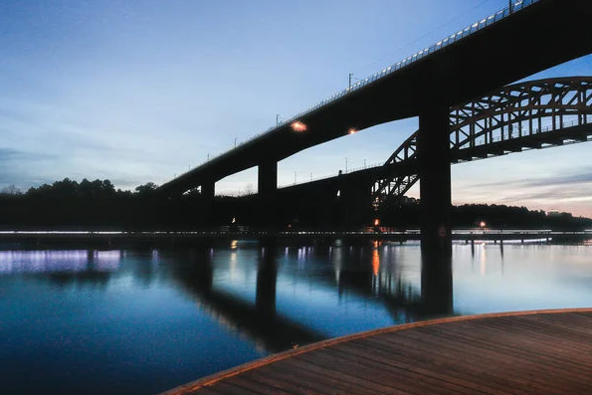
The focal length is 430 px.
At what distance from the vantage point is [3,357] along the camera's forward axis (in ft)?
28.6

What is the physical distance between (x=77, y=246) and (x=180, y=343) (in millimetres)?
37258

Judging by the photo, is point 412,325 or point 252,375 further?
point 412,325

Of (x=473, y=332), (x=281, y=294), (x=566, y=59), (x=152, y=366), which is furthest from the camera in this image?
(x=566, y=59)

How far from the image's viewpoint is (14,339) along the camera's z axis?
398 inches

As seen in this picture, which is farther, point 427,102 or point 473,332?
point 427,102

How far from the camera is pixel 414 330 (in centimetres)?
715

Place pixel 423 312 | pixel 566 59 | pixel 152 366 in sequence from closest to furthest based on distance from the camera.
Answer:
pixel 152 366
pixel 423 312
pixel 566 59

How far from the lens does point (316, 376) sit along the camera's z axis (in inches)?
202

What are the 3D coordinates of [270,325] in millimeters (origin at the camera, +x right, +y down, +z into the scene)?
(-708, 3518, 11690)

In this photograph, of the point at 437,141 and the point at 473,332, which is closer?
the point at 473,332

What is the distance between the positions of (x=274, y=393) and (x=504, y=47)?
38229mm

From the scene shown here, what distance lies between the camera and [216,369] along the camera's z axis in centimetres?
812

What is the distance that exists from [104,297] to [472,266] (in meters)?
23.6

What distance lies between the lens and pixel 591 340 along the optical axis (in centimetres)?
661

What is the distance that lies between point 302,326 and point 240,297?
484cm

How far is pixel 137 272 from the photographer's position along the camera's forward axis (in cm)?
2238

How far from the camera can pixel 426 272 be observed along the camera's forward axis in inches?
999

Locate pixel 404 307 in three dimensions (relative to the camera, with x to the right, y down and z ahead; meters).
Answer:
(3.66, 3.73, 14.41)

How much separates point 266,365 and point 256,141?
69249mm

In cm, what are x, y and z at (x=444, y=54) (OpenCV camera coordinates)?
(1302, -1258, 3750)

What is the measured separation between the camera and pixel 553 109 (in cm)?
6184

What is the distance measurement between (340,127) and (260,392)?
6192 cm
